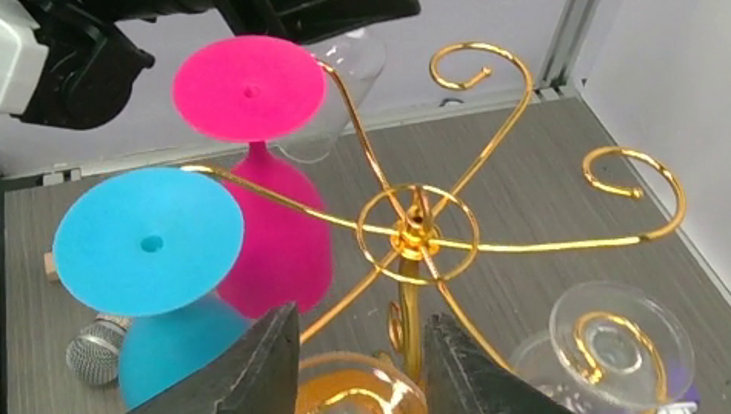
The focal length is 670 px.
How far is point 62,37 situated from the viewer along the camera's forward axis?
39.3cm

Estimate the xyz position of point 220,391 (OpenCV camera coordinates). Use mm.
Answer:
(-20, 26, 93)

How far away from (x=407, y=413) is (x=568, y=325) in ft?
0.240

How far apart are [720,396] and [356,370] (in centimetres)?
52.4

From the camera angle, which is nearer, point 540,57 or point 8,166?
point 8,166

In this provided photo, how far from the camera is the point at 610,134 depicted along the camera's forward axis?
85.2cm

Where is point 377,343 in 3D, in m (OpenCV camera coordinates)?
(0.011, 0.132, 0.632)

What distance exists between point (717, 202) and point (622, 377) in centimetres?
55.6

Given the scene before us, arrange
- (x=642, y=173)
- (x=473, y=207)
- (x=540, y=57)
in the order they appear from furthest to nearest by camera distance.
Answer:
(x=540, y=57) → (x=642, y=173) → (x=473, y=207)

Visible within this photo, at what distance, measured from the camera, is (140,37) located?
71.4cm

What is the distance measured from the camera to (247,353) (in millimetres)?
112

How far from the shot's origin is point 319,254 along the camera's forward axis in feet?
1.398

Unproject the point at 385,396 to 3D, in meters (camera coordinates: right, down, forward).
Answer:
(0.007, 0.070, 0.242)

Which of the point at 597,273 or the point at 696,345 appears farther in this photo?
the point at 597,273

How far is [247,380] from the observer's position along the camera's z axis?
9.7cm

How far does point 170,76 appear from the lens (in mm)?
754

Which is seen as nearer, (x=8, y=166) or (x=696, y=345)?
(x=696, y=345)

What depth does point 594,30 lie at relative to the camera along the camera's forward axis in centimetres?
86.5

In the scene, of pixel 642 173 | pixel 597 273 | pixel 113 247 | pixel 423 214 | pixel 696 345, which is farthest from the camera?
pixel 642 173

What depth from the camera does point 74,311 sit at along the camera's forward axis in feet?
2.054

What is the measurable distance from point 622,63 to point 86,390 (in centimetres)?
70.0

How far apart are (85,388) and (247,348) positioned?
532 millimetres

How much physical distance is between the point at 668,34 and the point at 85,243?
68.7 cm
